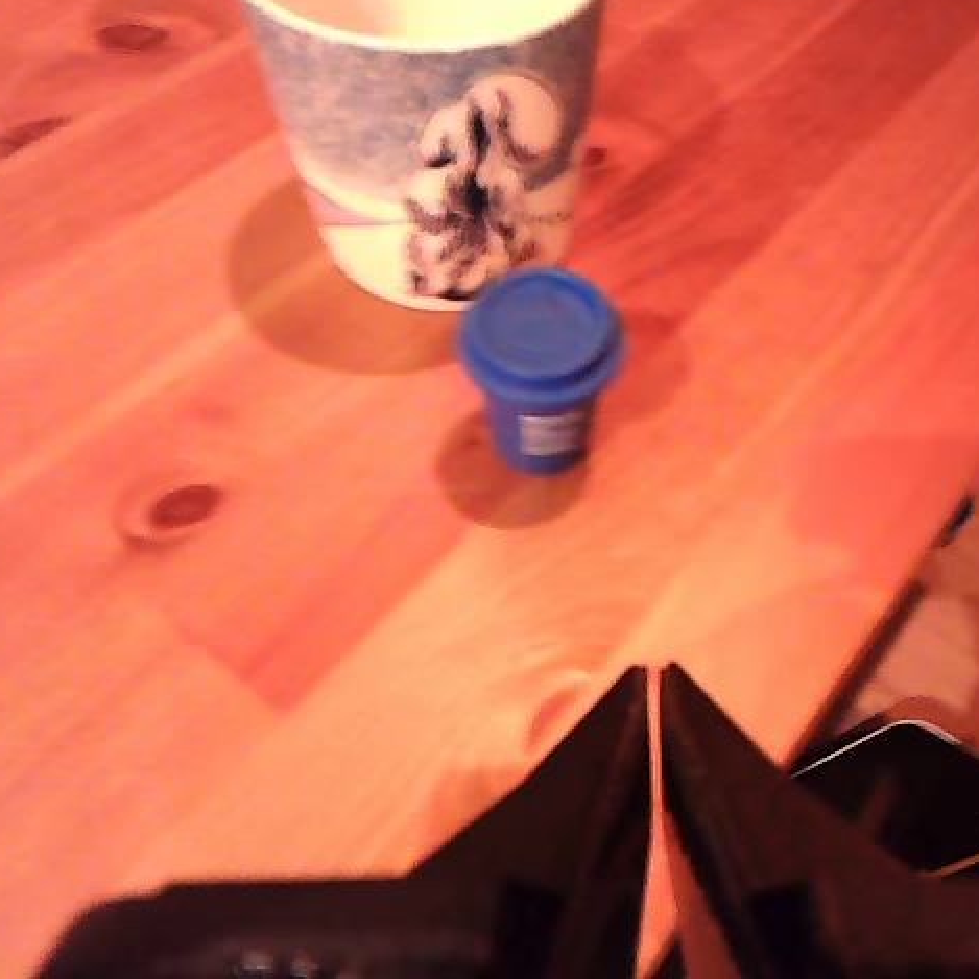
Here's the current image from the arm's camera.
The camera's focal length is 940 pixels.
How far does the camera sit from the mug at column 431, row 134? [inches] 8.0 in
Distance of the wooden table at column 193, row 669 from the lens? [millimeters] 197 mm
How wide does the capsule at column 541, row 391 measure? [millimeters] 33 mm
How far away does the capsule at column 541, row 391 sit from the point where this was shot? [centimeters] 19.7 cm
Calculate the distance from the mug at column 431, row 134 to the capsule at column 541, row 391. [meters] 0.061 m
